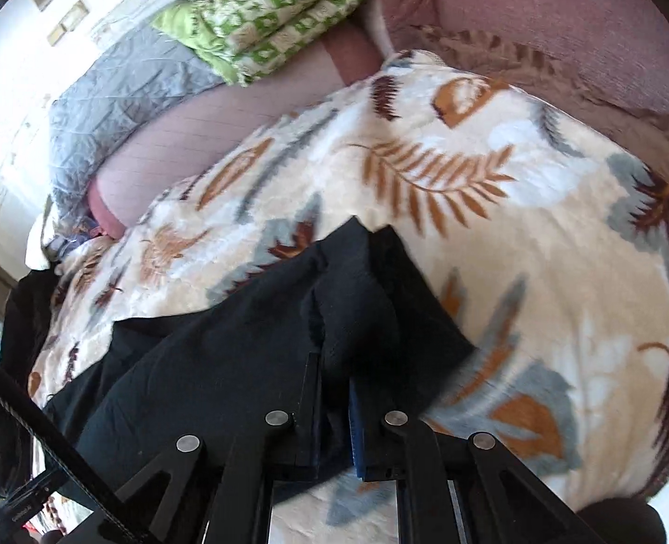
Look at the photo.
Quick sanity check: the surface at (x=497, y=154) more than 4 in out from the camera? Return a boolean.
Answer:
true
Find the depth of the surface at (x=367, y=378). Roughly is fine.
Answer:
9 cm
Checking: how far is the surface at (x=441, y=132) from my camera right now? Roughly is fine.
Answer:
27 cm
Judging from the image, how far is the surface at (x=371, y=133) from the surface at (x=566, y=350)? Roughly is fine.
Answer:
27 cm
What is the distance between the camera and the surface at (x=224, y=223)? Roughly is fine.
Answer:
33 cm
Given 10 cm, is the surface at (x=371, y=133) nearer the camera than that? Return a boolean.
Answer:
false
